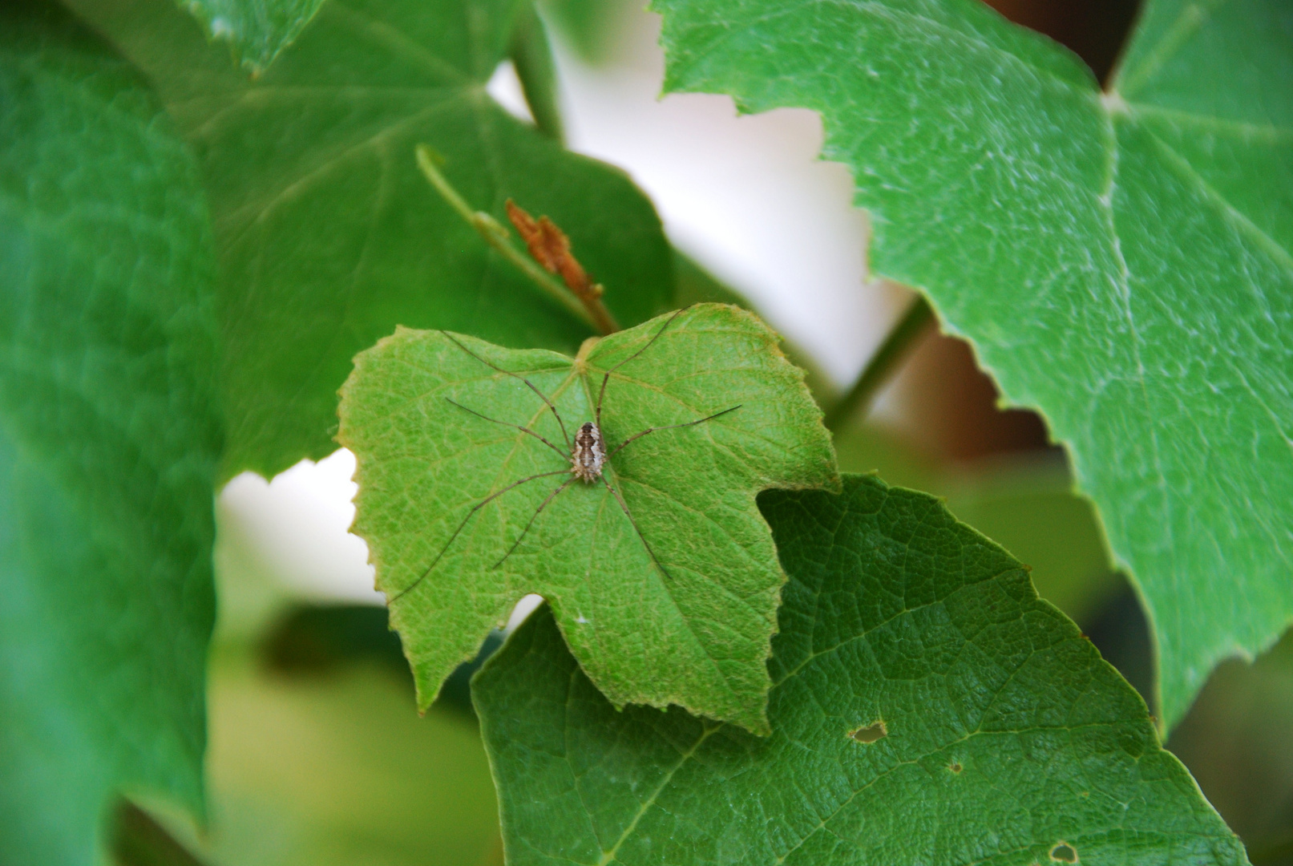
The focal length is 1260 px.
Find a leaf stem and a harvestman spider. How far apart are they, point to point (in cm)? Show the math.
Leaf stem: pixel (501, 238), depth ≈ 11.9 cm
Harvestman spider: pixel (574, 452), depth ≈ 11.0 cm
Gap across the image ≈ 2.2 cm
Depth gap = 11.9 - 11.0 = 0.9 cm
Distance = sqrt(gap across the image^2 + depth gap^2) = sqrt(2.2^2 + 0.9^2) = 2.4 cm
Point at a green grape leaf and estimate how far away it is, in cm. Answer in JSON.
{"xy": [605, 536], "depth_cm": 10.4}
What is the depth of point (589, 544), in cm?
10.4
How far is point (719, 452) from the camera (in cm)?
10.4
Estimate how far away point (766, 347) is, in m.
0.104
